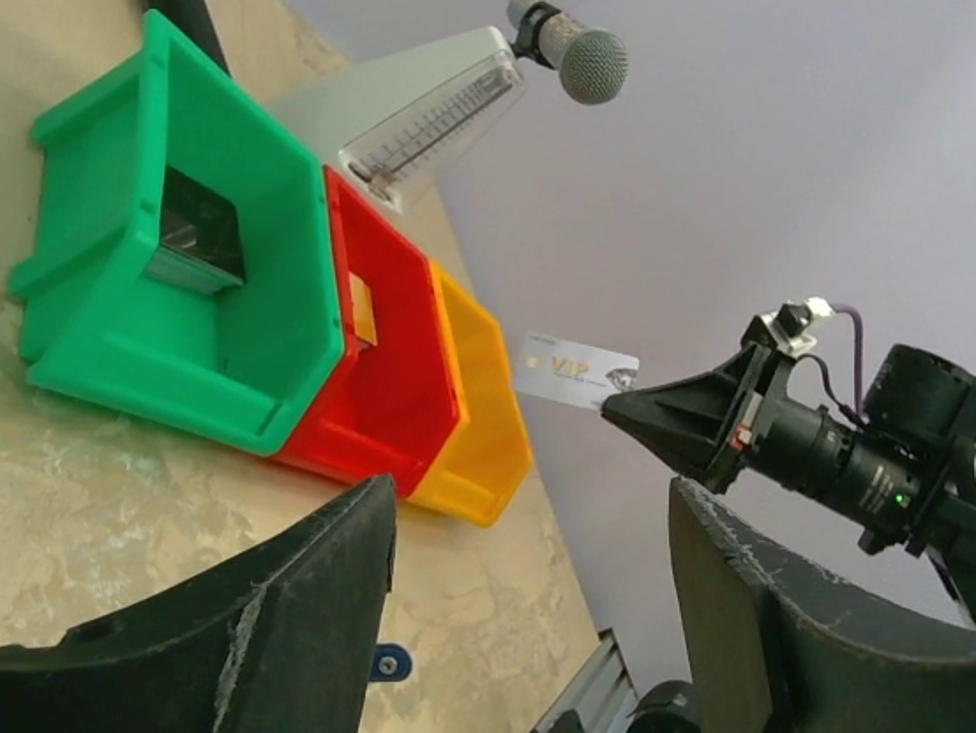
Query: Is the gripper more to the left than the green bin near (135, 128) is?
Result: Nope.
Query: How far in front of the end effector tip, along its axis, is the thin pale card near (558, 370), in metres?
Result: 0.242m.
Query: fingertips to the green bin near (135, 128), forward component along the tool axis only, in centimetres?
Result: 20.0cm.
